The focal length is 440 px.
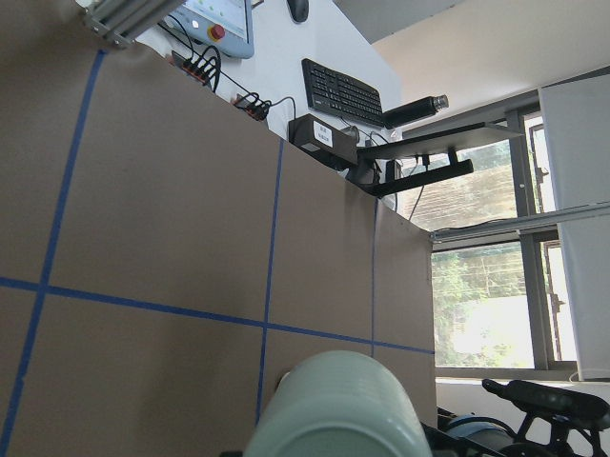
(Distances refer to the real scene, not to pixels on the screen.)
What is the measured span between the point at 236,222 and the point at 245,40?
1.414 ft

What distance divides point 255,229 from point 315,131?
341mm

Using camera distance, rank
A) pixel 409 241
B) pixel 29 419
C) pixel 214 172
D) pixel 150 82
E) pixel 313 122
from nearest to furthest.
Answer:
pixel 29 419 → pixel 150 82 → pixel 214 172 → pixel 313 122 → pixel 409 241

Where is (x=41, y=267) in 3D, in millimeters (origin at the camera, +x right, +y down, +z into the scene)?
(-323, 45, 541)

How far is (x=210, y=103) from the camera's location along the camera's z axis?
80.6 centimetres

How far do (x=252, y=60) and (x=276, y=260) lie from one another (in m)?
0.473

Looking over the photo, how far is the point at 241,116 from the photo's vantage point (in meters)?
0.871

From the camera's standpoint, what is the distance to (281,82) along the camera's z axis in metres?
1.093

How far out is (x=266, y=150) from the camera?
0.918 metres

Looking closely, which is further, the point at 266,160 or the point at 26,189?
the point at 266,160

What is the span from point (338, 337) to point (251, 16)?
758 mm

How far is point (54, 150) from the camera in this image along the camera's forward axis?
0.571 meters

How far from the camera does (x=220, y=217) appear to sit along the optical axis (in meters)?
0.789

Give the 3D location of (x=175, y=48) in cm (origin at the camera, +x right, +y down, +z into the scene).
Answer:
(-24.5, -34.6, 83.9)

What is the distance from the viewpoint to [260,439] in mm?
148

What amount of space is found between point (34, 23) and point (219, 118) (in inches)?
12.72

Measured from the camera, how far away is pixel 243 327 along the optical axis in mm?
798

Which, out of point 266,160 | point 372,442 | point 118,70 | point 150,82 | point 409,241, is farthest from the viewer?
point 409,241

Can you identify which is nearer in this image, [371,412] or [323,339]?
[371,412]

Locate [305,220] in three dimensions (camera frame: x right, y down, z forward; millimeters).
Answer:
(1, -22, 989)

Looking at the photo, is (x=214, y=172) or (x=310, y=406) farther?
(x=214, y=172)

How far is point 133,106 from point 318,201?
48.6 cm

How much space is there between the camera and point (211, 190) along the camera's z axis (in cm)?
77.8
